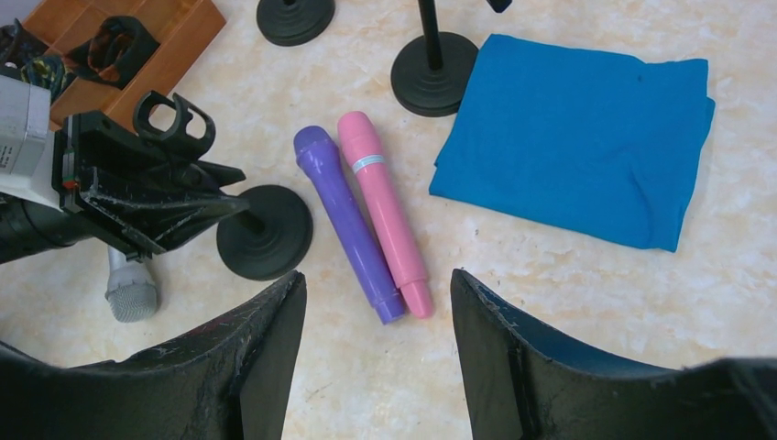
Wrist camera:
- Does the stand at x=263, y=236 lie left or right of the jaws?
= left
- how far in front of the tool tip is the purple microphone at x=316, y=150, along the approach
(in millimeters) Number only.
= 255
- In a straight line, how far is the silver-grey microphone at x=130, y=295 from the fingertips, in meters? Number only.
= 0.393
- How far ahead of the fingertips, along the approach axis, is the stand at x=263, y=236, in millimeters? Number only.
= 193
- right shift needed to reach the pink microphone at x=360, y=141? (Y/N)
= N.
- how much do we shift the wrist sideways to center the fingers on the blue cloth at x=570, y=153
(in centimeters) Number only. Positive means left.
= -19.0
